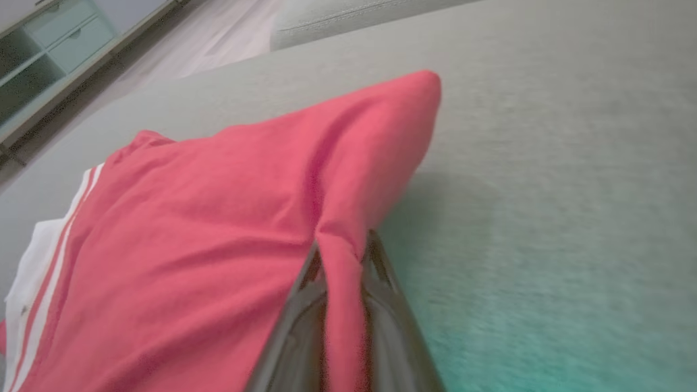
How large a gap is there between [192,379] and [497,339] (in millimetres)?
89

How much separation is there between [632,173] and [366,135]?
0.09m

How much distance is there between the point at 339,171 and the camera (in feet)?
0.33

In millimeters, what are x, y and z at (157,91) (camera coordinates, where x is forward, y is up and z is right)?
(395, 124, -227)

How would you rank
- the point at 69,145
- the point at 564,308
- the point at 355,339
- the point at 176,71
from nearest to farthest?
the point at 355,339, the point at 564,308, the point at 69,145, the point at 176,71

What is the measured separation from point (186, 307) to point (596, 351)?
0.12 metres

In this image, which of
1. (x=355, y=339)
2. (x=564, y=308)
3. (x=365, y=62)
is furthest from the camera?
(x=365, y=62)

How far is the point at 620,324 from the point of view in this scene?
86mm

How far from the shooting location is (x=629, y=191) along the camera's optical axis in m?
0.11

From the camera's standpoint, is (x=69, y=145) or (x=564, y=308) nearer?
(x=564, y=308)

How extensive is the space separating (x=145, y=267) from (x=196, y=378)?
4.5 centimetres

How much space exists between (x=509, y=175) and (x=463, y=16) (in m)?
0.17

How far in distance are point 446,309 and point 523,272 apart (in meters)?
0.03

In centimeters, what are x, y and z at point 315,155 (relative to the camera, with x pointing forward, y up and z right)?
(11.2, 1.3, -1.1)

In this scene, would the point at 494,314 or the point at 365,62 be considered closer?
the point at 494,314

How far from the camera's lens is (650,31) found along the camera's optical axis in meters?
0.16

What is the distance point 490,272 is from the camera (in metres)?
0.11

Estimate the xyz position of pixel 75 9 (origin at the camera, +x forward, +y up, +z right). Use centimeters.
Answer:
(184.0, 105.7, -154.2)

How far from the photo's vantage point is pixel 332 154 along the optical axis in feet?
0.36

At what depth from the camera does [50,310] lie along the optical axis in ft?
0.46

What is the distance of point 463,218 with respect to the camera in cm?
12.2

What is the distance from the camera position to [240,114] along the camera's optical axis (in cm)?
24.8
